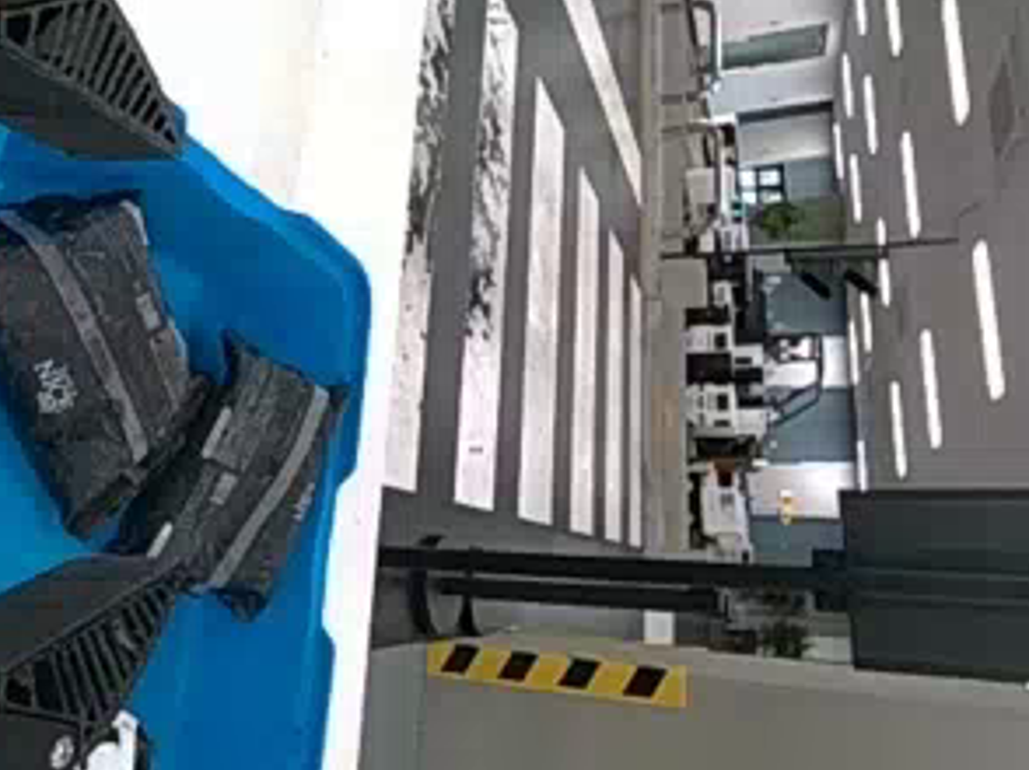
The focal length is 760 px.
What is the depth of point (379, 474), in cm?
60.4
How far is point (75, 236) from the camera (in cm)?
28.5
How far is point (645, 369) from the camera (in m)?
6.825
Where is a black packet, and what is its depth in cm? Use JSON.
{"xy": [78, 344], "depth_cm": 28.9}
